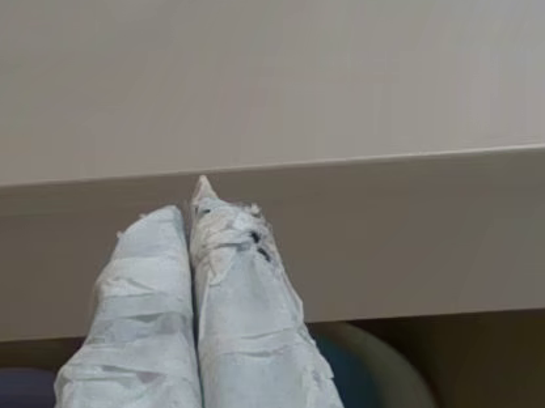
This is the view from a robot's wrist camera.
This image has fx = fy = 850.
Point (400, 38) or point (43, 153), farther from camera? That would be point (400, 38).
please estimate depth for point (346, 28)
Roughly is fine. I'd say 16 inches.
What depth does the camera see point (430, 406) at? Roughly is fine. Looks like 29 inches.
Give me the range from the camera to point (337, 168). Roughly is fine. I'd estimate 13 inches.
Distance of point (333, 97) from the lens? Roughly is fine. It's 14 inches away.
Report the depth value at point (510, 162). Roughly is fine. About 14 inches.
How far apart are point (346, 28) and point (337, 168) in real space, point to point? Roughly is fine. Somewhere around 4 inches.
